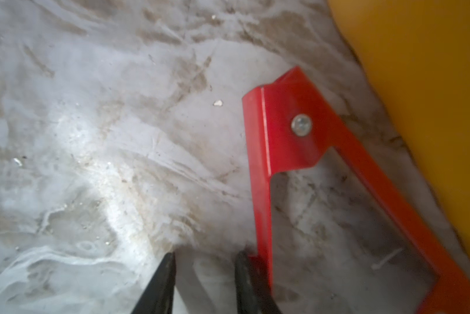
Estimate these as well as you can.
Do I correct left or right to get aligned with the flat red plastic pruning pliers at (288, 135)? Answer in a sentence.
The lateral correction needed for the flat red plastic pruning pliers at (288, 135) is to the right.
on the wrist cam picture how far up or down is the flat red plastic pruning pliers at (288, 135) from where the fingers aim
Answer in a sentence.
In the eye-in-hand camera, the up/down gap between the gripper's aim and the flat red plastic pruning pliers at (288, 135) is 2.5 in up.
